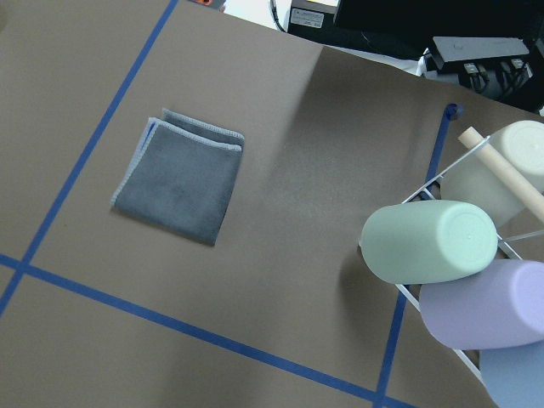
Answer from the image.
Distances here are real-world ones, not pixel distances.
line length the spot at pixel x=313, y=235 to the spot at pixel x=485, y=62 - 39 cm
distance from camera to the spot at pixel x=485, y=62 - 59 cm
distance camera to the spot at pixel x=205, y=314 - 42 cm
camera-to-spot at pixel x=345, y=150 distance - 48 cm
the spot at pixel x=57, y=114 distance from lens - 48 cm
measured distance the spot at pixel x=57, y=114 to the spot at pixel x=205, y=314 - 30 cm
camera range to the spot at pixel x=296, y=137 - 49 cm
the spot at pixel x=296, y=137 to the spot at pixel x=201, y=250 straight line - 18 cm
